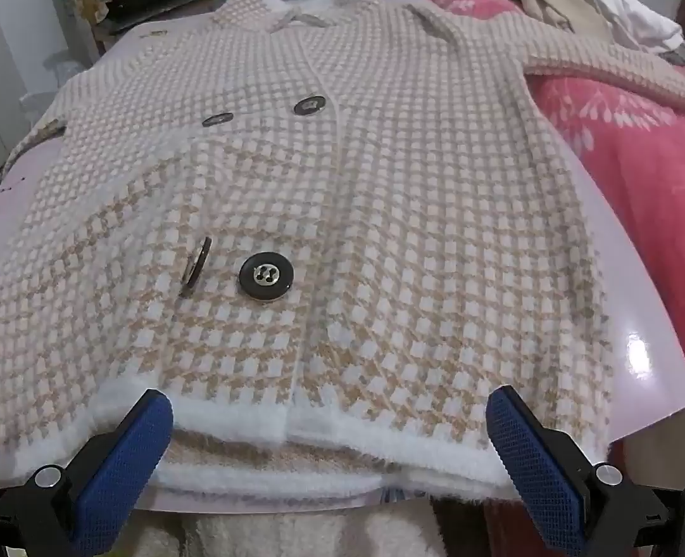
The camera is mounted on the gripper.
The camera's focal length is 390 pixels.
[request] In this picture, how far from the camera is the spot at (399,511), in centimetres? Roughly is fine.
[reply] 15 cm
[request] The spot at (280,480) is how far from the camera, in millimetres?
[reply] 145 mm
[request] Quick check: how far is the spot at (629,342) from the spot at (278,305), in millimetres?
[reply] 190 mm
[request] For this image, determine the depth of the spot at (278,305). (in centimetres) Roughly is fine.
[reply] 19 cm
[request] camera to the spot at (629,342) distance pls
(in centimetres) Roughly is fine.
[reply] 17 cm
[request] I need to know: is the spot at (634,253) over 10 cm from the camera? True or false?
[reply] true
